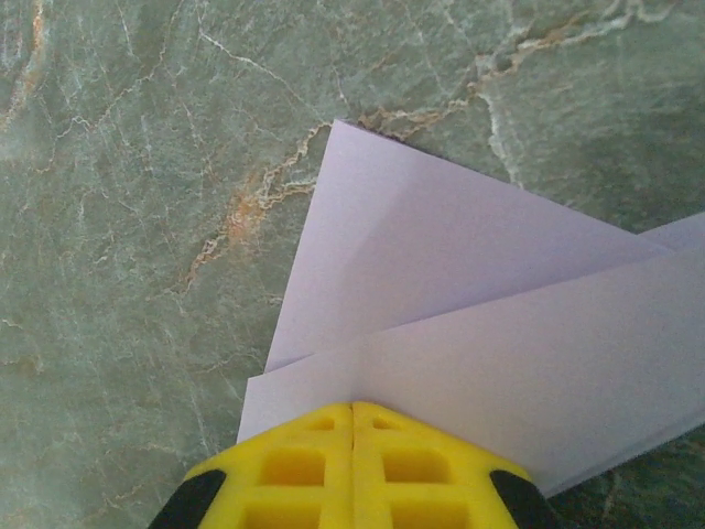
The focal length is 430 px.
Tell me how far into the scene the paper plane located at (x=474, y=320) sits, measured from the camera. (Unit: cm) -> 7.5 cm
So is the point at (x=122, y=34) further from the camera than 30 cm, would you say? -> no
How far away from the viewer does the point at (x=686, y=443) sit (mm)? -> 61 mm
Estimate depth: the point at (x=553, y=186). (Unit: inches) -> 2.6 in
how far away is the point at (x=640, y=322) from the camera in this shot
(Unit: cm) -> 6.1 cm
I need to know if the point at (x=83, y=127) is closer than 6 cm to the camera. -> no
